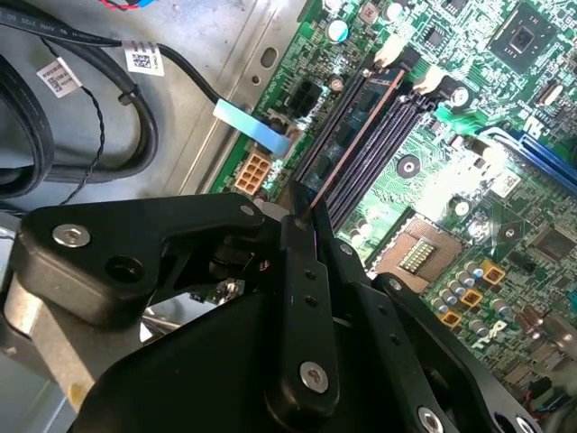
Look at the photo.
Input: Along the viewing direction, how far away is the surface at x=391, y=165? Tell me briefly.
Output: The surface at x=391, y=165 sits about 17.8cm away.
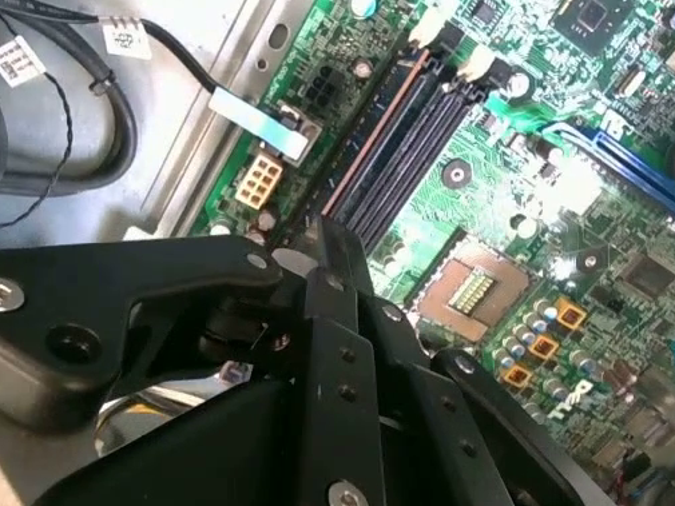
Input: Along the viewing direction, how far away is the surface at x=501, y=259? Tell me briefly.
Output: The surface at x=501, y=259 sits about 22.7cm away.
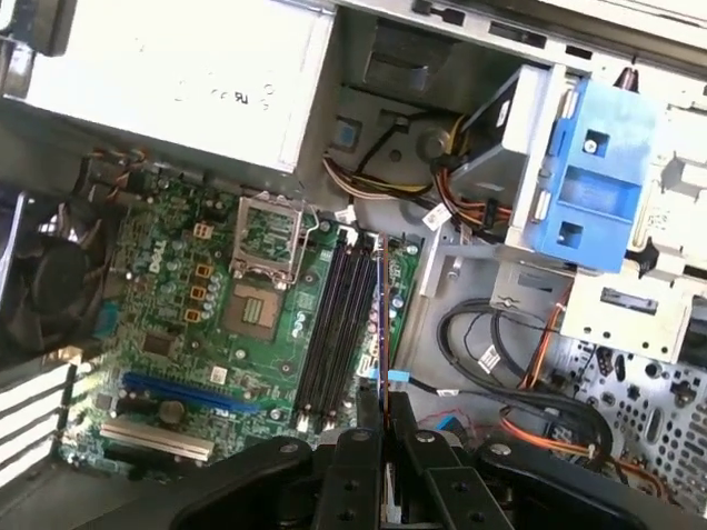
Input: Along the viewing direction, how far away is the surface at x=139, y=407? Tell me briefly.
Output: The surface at x=139, y=407 sits about 34.7cm away.
